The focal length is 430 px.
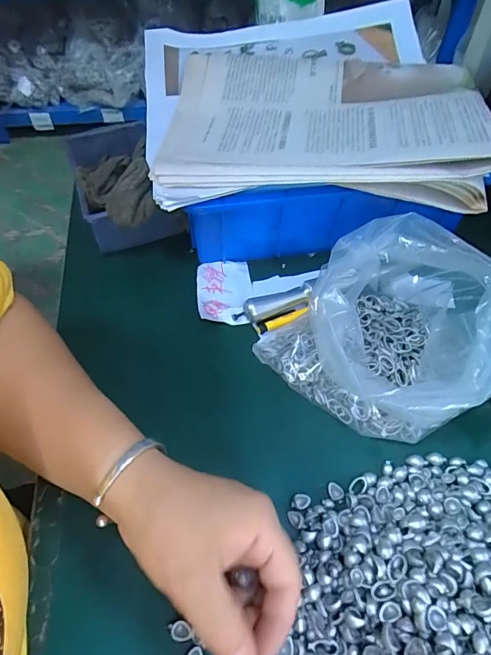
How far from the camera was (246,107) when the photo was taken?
0.406 m

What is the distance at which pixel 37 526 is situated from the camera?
0.294m

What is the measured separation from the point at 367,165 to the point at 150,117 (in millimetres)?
219

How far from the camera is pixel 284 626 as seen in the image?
0.714ft

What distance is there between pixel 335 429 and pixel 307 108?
0.293 meters

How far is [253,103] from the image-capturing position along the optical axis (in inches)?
16.09

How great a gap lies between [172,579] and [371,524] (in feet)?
0.460

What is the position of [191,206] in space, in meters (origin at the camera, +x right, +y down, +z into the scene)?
(-0.045, -0.101, 0.354)

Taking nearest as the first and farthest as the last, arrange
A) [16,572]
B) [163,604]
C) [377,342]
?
[16,572], [163,604], [377,342]

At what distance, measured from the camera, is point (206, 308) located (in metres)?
0.394

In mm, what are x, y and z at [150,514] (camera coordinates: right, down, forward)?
(-48, 94, 217)

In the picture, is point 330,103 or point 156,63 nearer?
point 330,103

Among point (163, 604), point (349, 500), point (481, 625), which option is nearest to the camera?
point (481, 625)

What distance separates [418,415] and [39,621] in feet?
0.925

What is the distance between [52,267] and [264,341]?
1.365m

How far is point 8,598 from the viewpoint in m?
0.189

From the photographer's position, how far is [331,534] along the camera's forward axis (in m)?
0.280

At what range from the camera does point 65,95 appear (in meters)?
2.051

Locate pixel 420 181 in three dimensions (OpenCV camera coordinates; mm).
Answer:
(136, -113, 330)

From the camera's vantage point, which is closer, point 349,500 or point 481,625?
point 481,625

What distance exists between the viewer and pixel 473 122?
339 mm

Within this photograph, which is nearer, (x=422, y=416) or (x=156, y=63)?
(x=422, y=416)

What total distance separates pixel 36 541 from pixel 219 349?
7.47 inches
